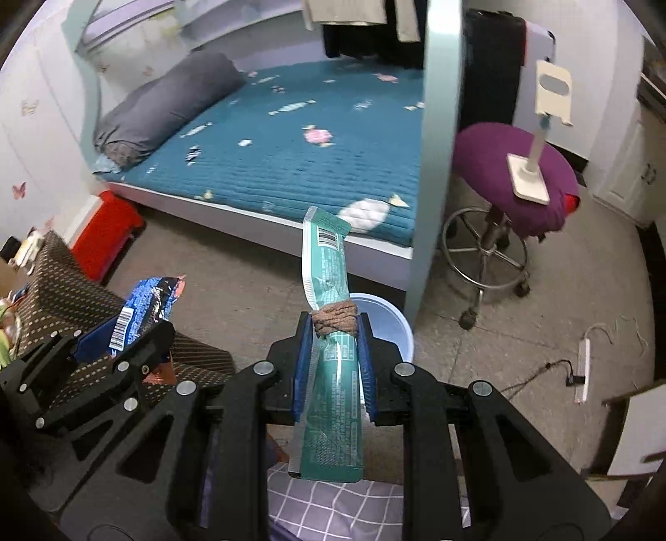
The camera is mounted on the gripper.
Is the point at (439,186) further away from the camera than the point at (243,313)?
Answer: no
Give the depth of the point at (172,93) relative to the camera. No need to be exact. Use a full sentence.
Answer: The point at (172,93) is at a depth of 36 in.
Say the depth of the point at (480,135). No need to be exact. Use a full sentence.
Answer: The estimated depth of the point at (480,135) from the camera is 19 in.
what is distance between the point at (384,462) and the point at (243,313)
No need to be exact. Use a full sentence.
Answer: The point at (384,462) and the point at (243,313) are 27 in apart.
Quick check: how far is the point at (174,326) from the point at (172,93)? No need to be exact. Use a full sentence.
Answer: Measured point to point, the point at (174,326) and the point at (172,93) are 45 in apart.
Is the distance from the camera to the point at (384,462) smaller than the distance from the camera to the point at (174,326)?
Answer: yes
